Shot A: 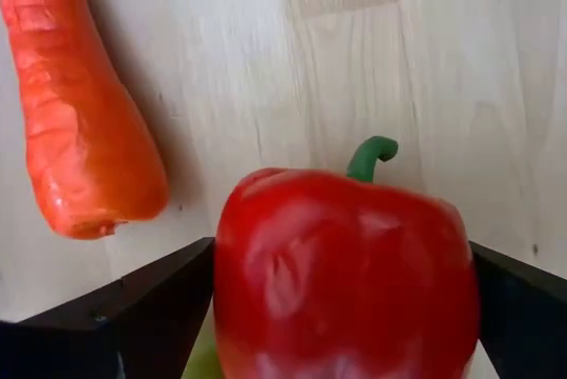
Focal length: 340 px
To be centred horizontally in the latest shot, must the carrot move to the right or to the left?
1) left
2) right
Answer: 2
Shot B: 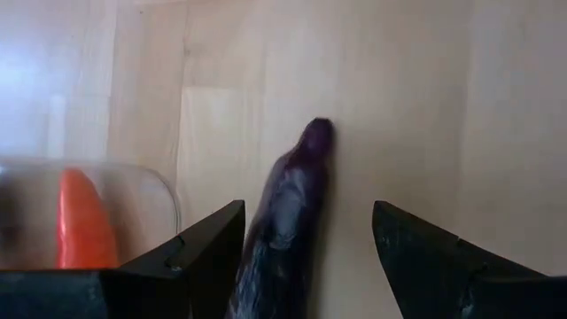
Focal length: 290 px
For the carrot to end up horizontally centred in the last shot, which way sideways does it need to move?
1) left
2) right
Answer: 2
